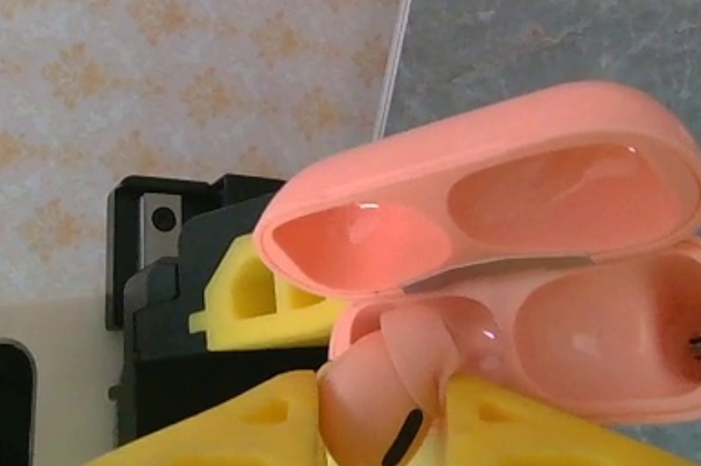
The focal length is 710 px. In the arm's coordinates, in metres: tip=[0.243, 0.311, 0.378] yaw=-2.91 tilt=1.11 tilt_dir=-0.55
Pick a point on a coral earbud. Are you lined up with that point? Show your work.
Coral earbud: pixel (383, 410)
Where the gripper would land if it went straight down: right of the picture
Offset right in the picture ≈ 0.006 m, after correcting for the viewing angle (in raw pixels, the point is left of the landing spot)
Offset up in the picture ≈ 0.001 m
Picture right, in the arm's axes = (cos(yaw), sin(yaw)) = (cos(-2.91), sin(-2.91)) = (-0.973, -0.230)
Picture up, in the arm's axes = (-sin(yaw), cos(yaw)) = (0.230, -0.973)
Move = offset right * picture right + offset up * picture up = 0.006 * (-0.973, -0.230) + 0.001 * (0.230, -0.973) = (-0.006, -0.002) m
New position = tip + move = (0.243, 0.311) + (-0.006, -0.002) = (0.237, 0.309) m
Distance to move = sqrt((-0.006)^2 + (-0.002)^2) = 0.006 m
Lined up (within 0.02 m)? 0.006 < 0.02, so yes
